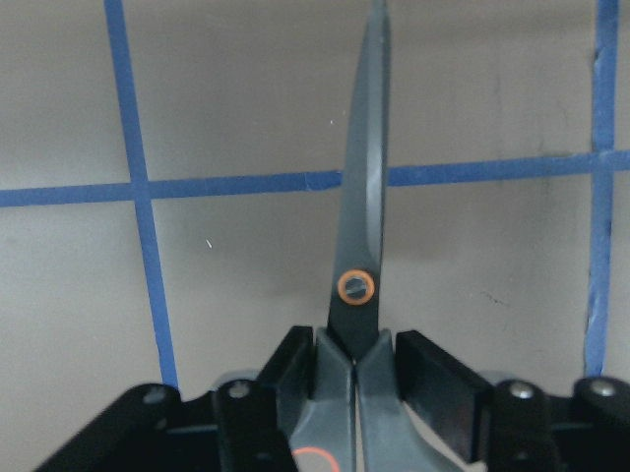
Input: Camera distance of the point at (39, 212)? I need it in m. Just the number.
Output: 0.250
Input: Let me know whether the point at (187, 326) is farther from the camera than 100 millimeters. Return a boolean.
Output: True
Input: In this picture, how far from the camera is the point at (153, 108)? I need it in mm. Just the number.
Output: 233
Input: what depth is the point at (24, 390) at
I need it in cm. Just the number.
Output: 26.9
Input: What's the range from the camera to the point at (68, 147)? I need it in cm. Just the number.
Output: 24.1
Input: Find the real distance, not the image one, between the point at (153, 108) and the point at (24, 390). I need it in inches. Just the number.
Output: 7.3
